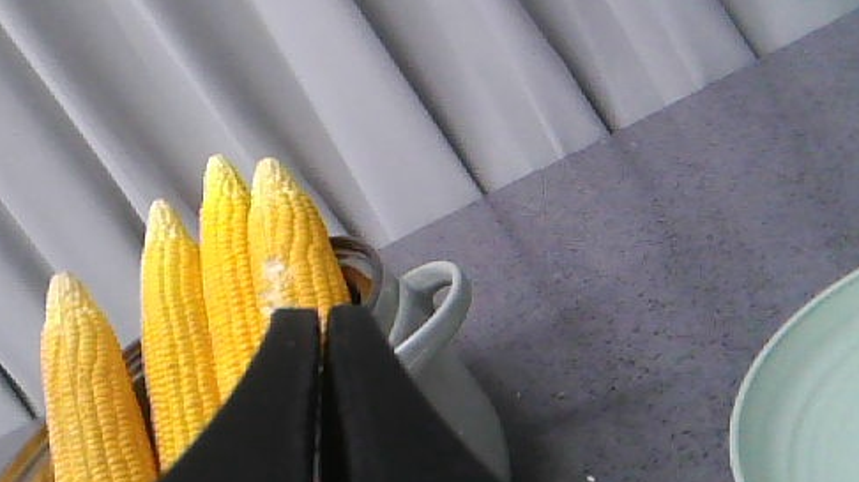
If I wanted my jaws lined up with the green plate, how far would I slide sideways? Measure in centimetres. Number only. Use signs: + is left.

-20.0

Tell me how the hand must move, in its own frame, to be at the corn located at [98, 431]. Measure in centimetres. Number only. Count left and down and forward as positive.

11.2, 22.6, 27.3

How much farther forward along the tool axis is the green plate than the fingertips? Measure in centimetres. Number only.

19.5

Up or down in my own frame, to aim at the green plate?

down

